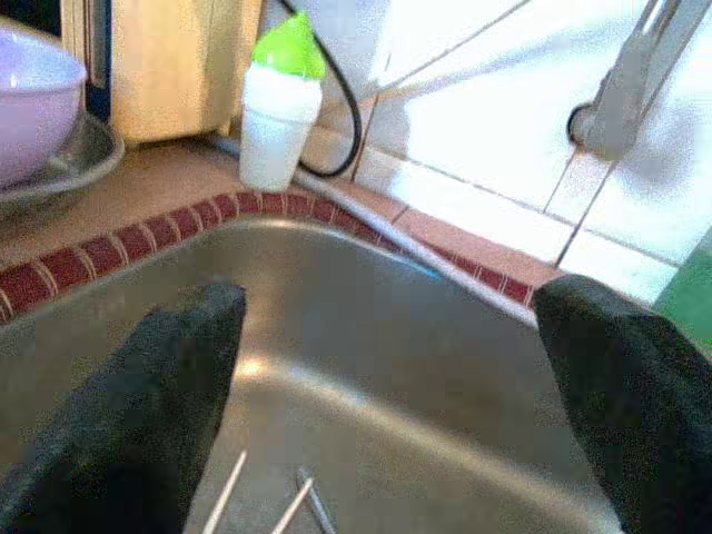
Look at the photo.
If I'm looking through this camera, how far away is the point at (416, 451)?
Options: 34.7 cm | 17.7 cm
34.7 cm
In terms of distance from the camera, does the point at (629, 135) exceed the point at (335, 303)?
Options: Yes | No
No
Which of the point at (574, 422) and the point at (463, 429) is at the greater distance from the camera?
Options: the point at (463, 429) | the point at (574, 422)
the point at (463, 429)
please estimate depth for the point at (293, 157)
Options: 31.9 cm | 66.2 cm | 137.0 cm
31.9 cm
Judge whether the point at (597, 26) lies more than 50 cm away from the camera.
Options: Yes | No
No
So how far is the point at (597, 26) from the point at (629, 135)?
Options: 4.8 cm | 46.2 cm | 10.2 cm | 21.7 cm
10.2 cm
